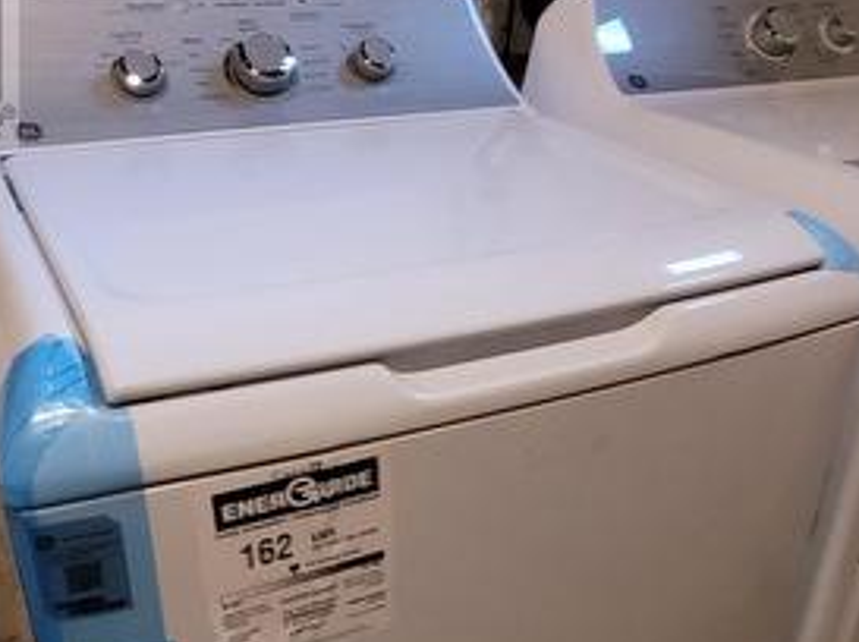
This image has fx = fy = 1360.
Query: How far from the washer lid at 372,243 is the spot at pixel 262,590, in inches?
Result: 11.3 inches.
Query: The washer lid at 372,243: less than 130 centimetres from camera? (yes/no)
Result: Yes.
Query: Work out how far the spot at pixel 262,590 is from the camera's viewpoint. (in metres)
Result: 0.976 metres.
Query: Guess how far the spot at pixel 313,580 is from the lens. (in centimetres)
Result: 99.2 centimetres.
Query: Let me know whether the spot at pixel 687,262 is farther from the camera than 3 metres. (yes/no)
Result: No.
